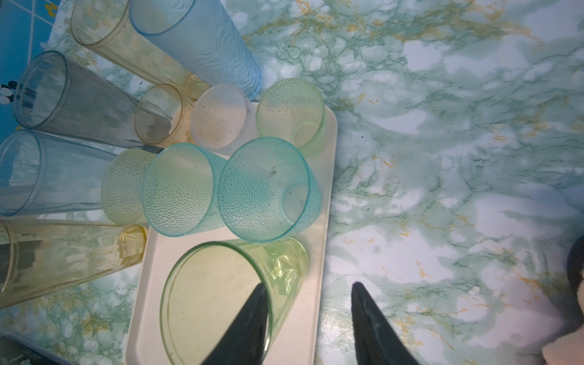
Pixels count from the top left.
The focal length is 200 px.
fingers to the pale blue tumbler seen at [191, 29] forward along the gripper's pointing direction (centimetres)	17
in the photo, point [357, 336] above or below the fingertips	below
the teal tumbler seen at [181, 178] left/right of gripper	left
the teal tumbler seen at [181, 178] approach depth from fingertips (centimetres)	10
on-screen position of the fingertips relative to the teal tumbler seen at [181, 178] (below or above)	below
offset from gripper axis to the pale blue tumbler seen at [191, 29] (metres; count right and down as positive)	-0.11, -0.12
